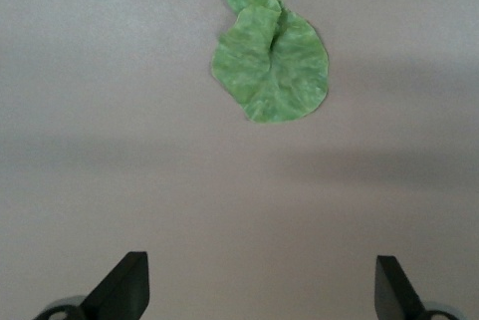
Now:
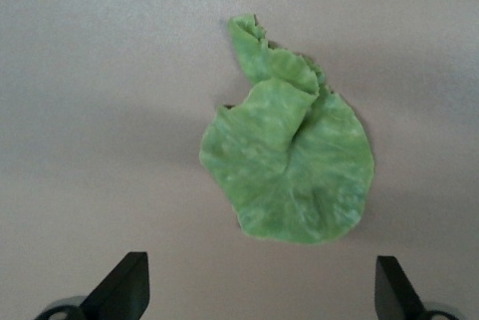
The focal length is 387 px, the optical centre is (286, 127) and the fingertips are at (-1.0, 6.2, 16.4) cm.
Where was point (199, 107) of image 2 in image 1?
[206, 41]
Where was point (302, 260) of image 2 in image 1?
[293, 134]
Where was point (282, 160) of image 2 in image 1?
[266, 61]
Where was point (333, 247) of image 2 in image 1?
[311, 118]
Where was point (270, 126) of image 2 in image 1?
[254, 37]
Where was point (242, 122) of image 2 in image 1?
[236, 39]
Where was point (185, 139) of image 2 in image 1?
[200, 65]
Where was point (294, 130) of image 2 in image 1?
[270, 39]
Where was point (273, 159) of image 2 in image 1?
[260, 62]
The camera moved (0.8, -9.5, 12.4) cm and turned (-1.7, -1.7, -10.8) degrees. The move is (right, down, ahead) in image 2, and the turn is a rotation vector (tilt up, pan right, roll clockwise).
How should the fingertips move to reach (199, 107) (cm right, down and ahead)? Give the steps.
Match in image 1: (206, 41)
Lens distortion: small
Corrected for the turn = (206, 41) rotated by (1.7, 1.7, 10.8) degrees = (236, 17)
Shift in y = 17 - 107 = -90 px
Pixels from centre = 17 - 127 = -110 px
Depth = (focal length × move down - pixels from centre × move ahead) / shift = (387 × (-9.5) - (-110) × 12.4) / (-90) = (-3676.5 - (-1364)) / (-90) = -2312.5 / (-90) = 25.7 cm
Right of the camera = (x - centre x) × depth / focal length = (199 - 286) × 25.7 / 387 = -5.8 cm
Down from the camera = (y - centre y) × depth / focal length = (107 - 127) × 25.7 / 387 = -1.3 cm
From the fingertips = (right, down, depth) - fingertips = (-5.8, -1.3, 25.7) - (-1.0, 6.2, 16.4) = (-4.8, -7.5, 9.3) cm
Would the fingertips close on that exact spot? no
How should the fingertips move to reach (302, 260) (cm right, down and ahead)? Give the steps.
Match in image 1: (293, 134)
Lens distortion: small
Corrected for the turn = (293, 134) rotated by (1.7, 1.7, 10.8) degrees = (304, 125)
Shift in y = 125 - 260 = -135 px
Pixels from centre = 125 - 127 = -2 px
Depth = (focal length × move down - pixels from centre × move ahead) / shift = (387 × (-9.5) - (-2) × 12.4) / (-135) = (-3676.5 - (-24.8)) / (-135) = -3651.7 / (-135) = 27.0 cm
Right of the camera = (x - centre x) × depth / focal length = (302 - 286) × 27.0 / 387 = 1.1 cm
Down from the camera = (y - centre y) × depth / focal length = (260 - 127) × 27.0 / 387 = 9.3 cm
From the fingertips = (right, down, depth) - fingertips = (1.1, 9.3, 27.0) - (-1.0, 6.2, 16.4) = (2.1, 3.1, 10.6) cm
Would the fingertips close on that exact spot? no
